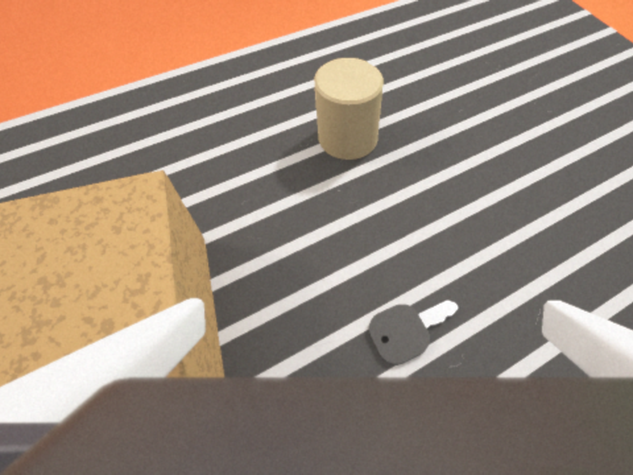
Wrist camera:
fingertip-nearest of the cylinder, the surface at (628, 199):
The cylinder
shift to point the jaws at the box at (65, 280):
11.3 cm left / 0.7 cm up
approach-axis distance from the gripper tips to the box:
2.1 cm
the key depth along approach from the fingertips:
6.8 cm
